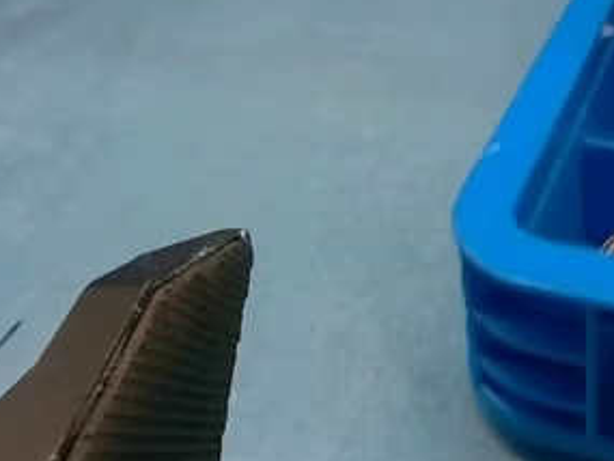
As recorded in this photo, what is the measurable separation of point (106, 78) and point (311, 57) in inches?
3.47

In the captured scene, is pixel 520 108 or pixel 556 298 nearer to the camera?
pixel 556 298

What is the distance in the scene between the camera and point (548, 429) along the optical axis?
7.35 inches

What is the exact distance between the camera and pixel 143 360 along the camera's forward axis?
7.8 cm

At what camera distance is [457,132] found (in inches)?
11.81

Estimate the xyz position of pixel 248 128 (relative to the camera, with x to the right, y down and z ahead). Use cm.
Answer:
(-2.1, -3.9, 32.8)

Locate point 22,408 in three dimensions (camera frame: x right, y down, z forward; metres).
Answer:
(-0.022, 0.014, 0.073)

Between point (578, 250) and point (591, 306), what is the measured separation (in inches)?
0.52

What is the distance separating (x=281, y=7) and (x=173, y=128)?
0.325 feet

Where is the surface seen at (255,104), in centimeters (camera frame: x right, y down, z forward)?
(-2.0, -5.0, 34.1)

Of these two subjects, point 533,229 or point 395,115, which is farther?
point 395,115

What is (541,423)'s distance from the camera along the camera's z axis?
0.613 feet

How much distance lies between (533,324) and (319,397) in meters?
0.073

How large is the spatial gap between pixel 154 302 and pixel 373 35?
0.301 m

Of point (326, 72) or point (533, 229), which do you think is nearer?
point (533, 229)

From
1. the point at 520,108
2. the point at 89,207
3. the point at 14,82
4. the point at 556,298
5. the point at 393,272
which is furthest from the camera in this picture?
the point at 14,82

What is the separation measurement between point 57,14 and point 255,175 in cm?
19.2

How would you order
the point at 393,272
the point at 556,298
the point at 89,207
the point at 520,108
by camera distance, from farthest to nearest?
the point at 89,207
the point at 393,272
the point at 520,108
the point at 556,298

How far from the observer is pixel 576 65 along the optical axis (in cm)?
21.5

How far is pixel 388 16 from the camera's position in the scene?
378 millimetres

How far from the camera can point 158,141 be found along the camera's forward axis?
0.333m

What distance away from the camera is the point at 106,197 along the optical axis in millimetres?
311

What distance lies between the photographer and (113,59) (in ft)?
1.283
